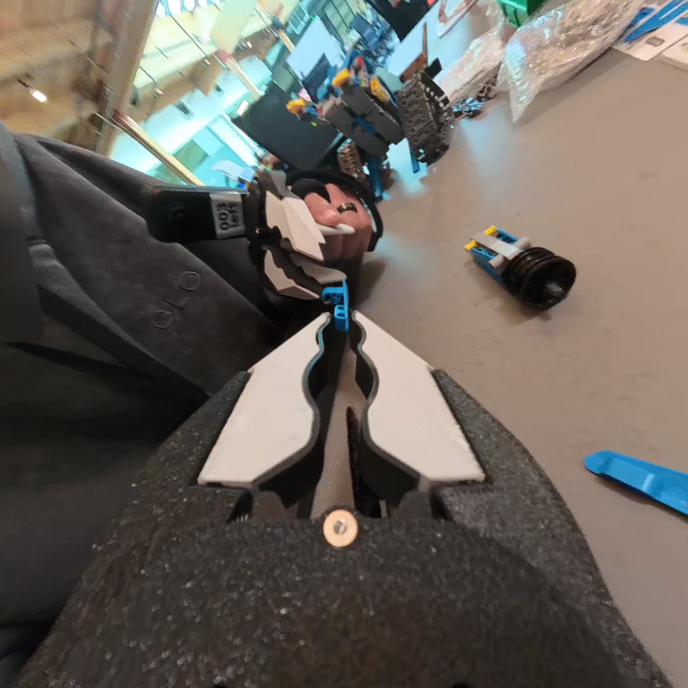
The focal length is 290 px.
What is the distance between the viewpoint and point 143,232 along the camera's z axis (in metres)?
0.308

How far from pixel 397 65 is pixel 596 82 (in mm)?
1193

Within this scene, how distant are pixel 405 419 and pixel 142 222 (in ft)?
1.187

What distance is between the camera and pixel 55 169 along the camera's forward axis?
0.274 meters

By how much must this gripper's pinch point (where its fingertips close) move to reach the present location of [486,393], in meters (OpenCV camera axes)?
(0.084, 0.044, 0.016)

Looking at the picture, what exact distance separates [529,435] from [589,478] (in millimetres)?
27

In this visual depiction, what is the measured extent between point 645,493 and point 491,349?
0.094m

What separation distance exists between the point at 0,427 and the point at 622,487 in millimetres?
355

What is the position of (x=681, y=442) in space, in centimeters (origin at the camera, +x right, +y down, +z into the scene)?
(12.5, 3.6, 10.7)

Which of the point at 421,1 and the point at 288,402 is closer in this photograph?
the point at 288,402

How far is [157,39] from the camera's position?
14.905 feet

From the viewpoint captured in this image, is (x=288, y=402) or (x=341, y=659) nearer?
(x=341, y=659)

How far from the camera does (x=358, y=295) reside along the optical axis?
33.8 centimetres

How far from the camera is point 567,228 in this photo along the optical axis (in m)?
0.192

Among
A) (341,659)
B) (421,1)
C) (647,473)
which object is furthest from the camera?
(421,1)

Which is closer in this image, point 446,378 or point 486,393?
point 446,378

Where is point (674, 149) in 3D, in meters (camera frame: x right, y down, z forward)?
(0.195, -0.115, 0.170)

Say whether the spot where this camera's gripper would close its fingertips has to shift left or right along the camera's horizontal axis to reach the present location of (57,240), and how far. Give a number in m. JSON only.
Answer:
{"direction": "left", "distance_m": 0.263}

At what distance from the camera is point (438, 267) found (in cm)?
26.3

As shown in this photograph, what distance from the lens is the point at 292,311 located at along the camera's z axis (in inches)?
15.43

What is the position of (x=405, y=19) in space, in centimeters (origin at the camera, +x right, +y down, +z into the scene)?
(45.4, -239.2, 213.1)

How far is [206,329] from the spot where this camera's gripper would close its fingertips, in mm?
237

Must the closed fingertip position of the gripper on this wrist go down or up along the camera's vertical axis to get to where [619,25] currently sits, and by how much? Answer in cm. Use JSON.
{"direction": "up", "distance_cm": 24.0}

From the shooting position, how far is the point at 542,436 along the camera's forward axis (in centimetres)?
13.8

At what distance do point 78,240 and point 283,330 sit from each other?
0.226 metres

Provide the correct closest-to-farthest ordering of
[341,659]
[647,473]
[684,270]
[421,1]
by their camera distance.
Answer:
[341,659]
[647,473]
[684,270]
[421,1]

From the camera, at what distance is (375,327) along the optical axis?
0.118m
